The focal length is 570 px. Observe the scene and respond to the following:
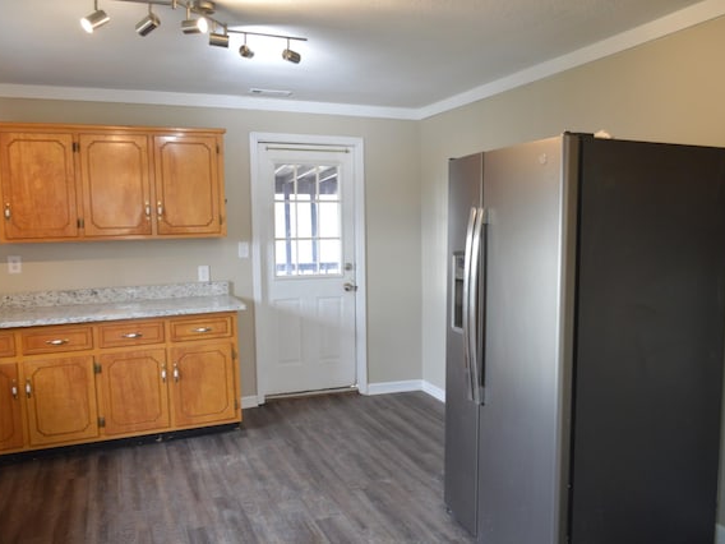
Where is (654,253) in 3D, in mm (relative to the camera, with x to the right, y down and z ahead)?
(1115, -71, 2155)

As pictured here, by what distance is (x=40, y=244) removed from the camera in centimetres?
396

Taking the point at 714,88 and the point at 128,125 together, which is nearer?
the point at 714,88

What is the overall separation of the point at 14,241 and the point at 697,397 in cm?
394

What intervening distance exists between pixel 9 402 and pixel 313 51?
2757 millimetres

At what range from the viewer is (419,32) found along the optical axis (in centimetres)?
282

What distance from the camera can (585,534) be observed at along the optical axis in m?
2.13

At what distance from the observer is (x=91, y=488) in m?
3.20

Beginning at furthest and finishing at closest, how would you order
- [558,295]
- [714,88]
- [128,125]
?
[128,125] → [714,88] → [558,295]

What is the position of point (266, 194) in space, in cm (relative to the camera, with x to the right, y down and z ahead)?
(-77, -61, 452)

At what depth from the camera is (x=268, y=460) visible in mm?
3557

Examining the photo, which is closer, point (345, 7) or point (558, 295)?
point (558, 295)

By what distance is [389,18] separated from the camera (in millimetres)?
2620

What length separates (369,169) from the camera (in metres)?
4.77

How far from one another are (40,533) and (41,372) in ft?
3.54

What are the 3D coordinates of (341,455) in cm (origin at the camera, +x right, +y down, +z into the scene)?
(-13, 117, 362)

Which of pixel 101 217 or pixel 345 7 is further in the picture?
pixel 101 217

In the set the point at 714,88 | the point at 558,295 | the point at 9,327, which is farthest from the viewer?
the point at 9,327

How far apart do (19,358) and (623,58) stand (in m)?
3.80

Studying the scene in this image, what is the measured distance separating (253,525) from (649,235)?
223 cm

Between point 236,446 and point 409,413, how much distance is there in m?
1.36

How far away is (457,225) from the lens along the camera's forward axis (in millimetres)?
2641

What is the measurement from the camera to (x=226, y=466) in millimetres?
3465
